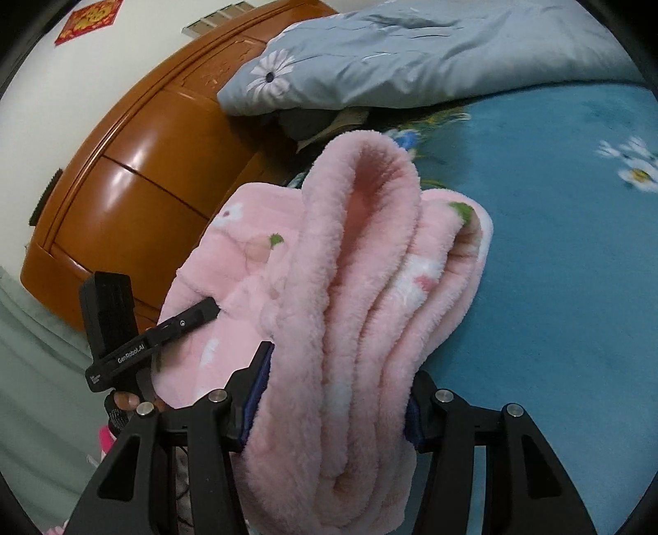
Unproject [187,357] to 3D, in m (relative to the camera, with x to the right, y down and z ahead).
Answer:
(-0.124, 0.065, 0.191)

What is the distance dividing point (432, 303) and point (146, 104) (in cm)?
80.3

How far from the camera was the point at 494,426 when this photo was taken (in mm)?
60

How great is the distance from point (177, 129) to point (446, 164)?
2.093 ft

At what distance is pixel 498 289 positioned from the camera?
164 millimetres

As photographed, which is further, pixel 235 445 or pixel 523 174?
pixel 523 174

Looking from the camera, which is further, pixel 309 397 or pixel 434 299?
pixel 434 299

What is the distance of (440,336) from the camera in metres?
0.119

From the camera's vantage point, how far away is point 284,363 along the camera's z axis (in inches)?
2.82

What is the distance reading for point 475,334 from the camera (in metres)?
0.163

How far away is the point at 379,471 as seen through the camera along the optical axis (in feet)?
0.277

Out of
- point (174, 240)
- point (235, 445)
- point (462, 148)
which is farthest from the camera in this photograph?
point (174, 240)

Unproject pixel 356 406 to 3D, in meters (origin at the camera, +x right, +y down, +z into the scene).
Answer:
(0.010, 0.044, 0.081)

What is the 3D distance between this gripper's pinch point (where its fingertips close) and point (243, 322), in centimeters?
9.0

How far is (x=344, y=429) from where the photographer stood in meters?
0.077

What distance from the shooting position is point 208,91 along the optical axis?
50.7cm

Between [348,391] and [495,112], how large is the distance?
0.388 meters

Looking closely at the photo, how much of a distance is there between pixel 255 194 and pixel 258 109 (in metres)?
0.406

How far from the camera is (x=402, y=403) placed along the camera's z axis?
0.271 ft

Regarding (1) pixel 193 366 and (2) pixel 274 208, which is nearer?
(1) pixel 193 366

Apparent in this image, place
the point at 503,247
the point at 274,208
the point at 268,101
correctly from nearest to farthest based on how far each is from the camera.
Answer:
1. the point at 503,247
2. the point at 274,208
3. the point at 268,101

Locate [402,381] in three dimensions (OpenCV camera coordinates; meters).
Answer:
(0.028, 0.036, 0.086)

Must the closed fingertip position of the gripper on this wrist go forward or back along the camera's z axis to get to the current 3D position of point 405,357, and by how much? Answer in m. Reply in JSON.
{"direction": "back", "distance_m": 0.039}

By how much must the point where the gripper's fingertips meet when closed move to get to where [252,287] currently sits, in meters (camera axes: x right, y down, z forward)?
(-0.063, -0.033, 0.073)

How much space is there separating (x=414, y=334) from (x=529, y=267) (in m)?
0.139

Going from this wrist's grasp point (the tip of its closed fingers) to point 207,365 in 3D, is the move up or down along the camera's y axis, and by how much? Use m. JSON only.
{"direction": "down", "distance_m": 0.029}

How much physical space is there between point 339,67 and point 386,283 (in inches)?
19.23
